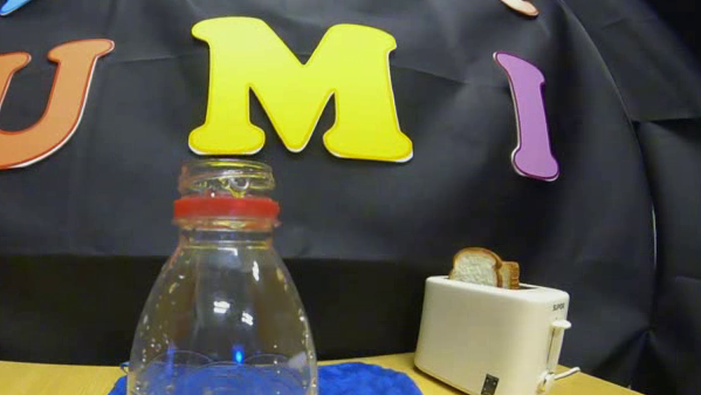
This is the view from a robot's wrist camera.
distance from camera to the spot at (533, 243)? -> 65.3 cm
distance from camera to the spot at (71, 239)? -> 39.1 cm
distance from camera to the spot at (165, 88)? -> 49.7 cm
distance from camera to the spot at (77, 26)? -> 48.5 cm
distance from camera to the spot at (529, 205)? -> 66.1 cm
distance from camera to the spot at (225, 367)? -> 7.9 cm
